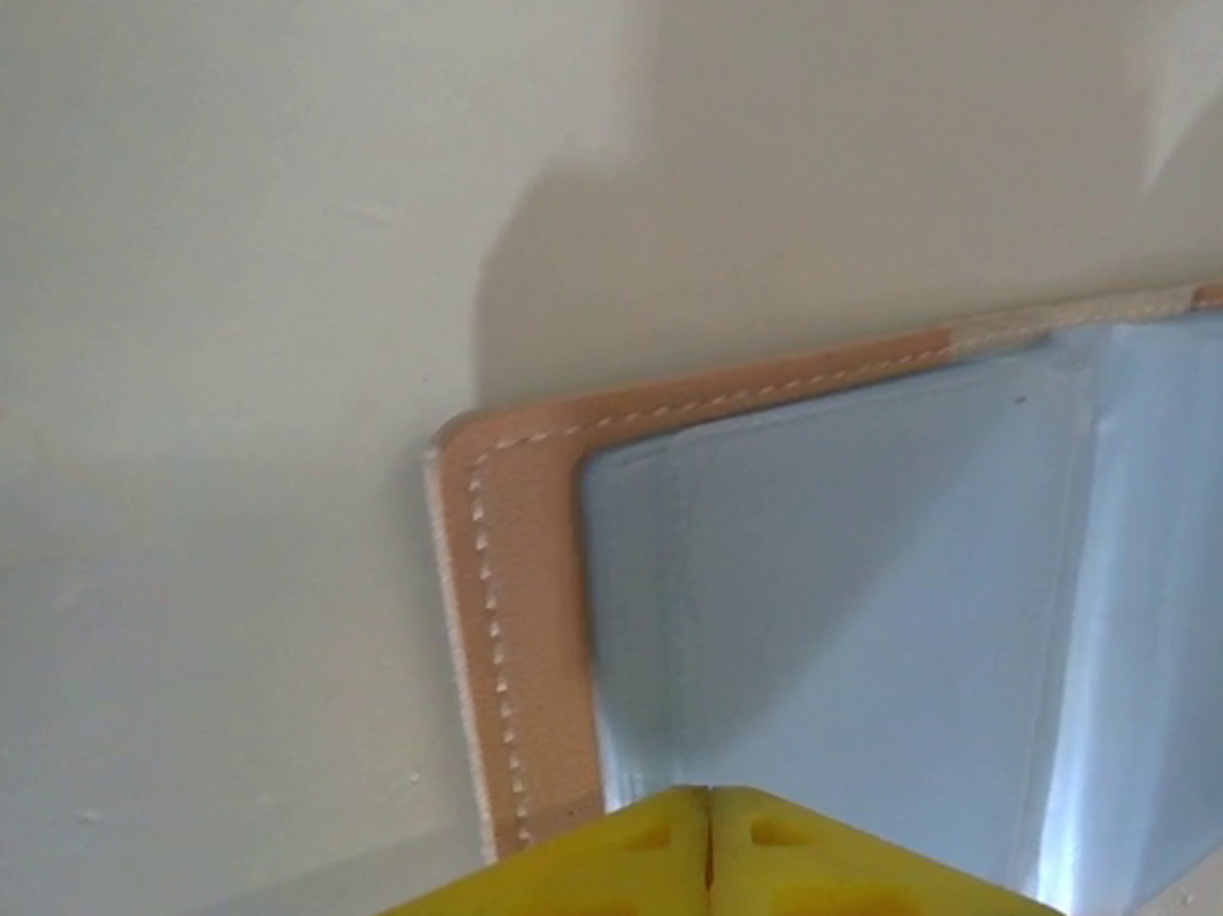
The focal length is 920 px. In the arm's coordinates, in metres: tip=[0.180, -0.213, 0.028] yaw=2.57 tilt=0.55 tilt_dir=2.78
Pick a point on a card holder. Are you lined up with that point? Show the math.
Card holder: at (956, 499)
Where the gripper would land: (678, 798)
Gap right in the picture ≈ 0.038 m
Gap up in the picture ≈ 0.027 m
Picture right, in the arm's axes = (cos(yaw), sin(yaw)) = (cos(2.57), sin(2.57)) = (-0.841, 0.541)
Picture up, in the arm's axes = (-sin(yaw), cos(yaw)) = (-0.541, -0.841)
Move = gap right × picture right + gap up × picture up = 0.038 × (-0.841, 0.541) + 0.027 × (-0.541, -0.841) = (-0.047, -0.002) m
Goal = tip + move = (0.180, -0.213) + (-0.047, -0.002) = (0.133, -0.215) m
Distance to move = √((-0.047)² + (-0.002)²) = 0.047 m
Lined up (within 0.02 m)? 0.047 ≥ 0.02, so no
